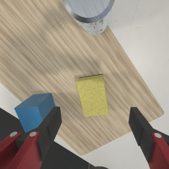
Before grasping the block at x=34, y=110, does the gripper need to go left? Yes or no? yes
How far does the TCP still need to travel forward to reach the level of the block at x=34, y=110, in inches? 3.4in
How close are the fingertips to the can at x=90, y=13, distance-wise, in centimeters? 10.8cm
